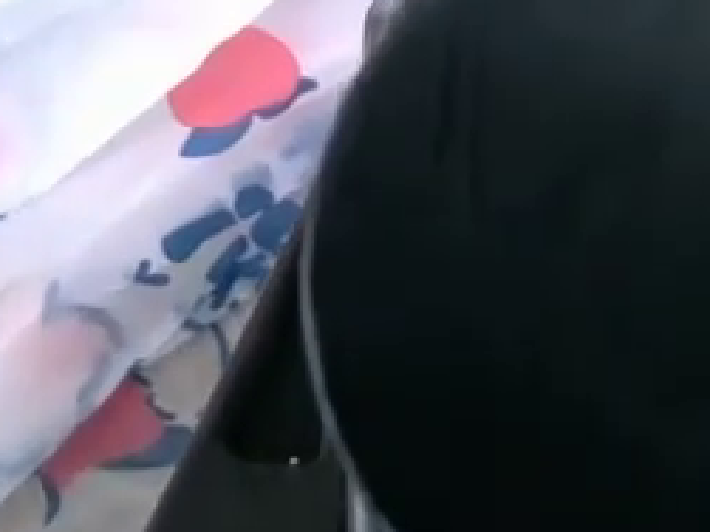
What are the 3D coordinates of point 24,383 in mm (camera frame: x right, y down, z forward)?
(-69, 25, 204)

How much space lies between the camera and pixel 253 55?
18.6 centimetres

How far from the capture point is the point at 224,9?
0.168 m

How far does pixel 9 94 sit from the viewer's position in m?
0.151

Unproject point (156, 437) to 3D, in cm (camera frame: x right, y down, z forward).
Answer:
(-4.3, 3.8, 21.2)

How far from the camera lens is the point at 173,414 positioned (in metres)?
0.212

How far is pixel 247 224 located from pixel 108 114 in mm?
58

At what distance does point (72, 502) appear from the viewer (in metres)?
0.205

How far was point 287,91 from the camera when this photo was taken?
0.634 feet

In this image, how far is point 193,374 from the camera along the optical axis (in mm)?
212

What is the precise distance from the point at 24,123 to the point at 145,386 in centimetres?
7.6

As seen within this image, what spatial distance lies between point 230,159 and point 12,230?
46mm

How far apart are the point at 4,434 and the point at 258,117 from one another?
3.33 inches

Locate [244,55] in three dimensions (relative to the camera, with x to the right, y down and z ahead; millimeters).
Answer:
(-21, -42, 185)

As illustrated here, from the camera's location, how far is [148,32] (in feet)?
0.526

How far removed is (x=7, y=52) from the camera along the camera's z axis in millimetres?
147
